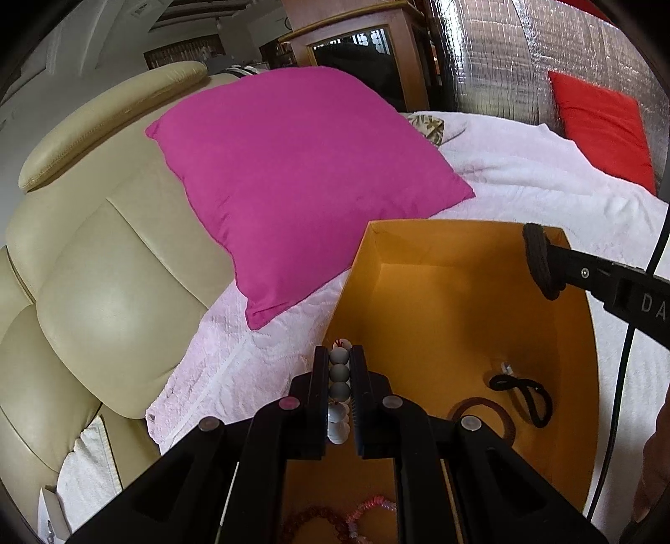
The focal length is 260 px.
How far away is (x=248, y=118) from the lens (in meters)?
0.253

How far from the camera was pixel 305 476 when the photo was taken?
160 millimetres

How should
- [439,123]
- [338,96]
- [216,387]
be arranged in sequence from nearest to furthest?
[216,387]
[338,96]
[439,123]

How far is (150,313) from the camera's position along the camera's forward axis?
10.52 inches

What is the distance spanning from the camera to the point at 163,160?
30.4 centimetres

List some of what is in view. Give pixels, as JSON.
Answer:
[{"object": "looped black cord", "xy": [528, 396]}, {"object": "brown hair tie", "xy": [486, 414]}, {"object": "bead bracelet", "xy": [339, 379]}]

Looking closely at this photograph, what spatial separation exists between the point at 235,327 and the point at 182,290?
0.091 meters

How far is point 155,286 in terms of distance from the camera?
273 mm

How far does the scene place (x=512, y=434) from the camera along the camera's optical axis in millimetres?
132

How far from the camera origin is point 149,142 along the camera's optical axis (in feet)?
1.101

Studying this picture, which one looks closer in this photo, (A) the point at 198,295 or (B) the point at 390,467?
(B) the point at 390,467

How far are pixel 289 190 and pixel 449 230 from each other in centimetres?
16.5

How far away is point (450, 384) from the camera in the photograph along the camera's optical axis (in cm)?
17.7

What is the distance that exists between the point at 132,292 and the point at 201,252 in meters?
0.110

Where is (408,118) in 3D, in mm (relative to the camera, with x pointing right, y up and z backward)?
(146, 331, -409)

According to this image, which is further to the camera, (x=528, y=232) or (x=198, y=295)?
(x=198, y=295)

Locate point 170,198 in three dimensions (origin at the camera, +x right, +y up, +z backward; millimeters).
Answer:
(-230, 125, -293)

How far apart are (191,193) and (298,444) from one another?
0.977 ft
